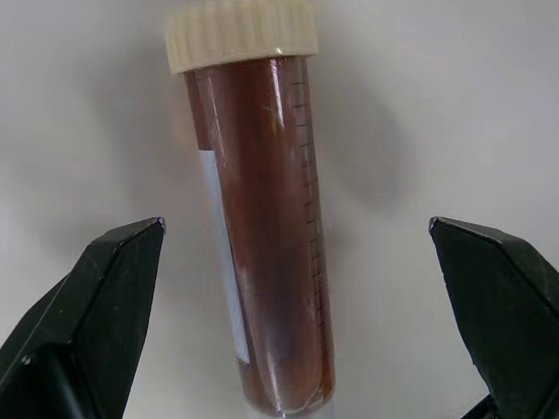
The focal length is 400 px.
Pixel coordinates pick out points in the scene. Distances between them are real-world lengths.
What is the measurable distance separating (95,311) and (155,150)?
0.06 meters

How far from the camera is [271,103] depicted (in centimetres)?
9.2

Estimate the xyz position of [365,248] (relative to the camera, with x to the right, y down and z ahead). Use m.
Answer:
(0.027, 0.012, 0.129)

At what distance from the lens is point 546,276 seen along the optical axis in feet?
0.23

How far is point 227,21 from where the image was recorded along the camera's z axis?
8.5 cm

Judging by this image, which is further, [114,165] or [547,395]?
[114,165]

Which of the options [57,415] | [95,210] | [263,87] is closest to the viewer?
[57,415]

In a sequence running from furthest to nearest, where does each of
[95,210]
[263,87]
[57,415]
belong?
[95,210] → [263,87] → [57,415]

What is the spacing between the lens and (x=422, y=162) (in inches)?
5.01

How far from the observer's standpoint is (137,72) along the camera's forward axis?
4.14 inches

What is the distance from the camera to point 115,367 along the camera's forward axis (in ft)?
0.23

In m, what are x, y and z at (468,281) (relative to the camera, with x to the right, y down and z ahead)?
(0.041, 0.016, 0.088)

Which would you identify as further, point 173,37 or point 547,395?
point 173,37

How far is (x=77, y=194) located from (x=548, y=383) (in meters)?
0.11

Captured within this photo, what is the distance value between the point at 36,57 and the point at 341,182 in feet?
0.30

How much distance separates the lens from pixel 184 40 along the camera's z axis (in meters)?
0.09

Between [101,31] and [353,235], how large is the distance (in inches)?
3.61

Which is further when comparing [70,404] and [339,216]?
[339,216]

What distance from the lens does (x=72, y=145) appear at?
0.352ft

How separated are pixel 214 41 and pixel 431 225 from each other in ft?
0.23

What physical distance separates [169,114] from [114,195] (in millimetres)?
28

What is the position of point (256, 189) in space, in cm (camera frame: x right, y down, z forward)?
(-0.6, -0.5, 9.9)

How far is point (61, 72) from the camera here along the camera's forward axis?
0.10 m
